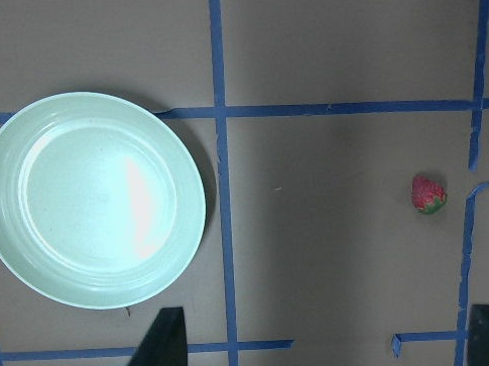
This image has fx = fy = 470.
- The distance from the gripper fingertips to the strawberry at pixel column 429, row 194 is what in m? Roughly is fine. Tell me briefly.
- The fingertips are 0.29 m from the strawberry at pixel column 429, row 194.
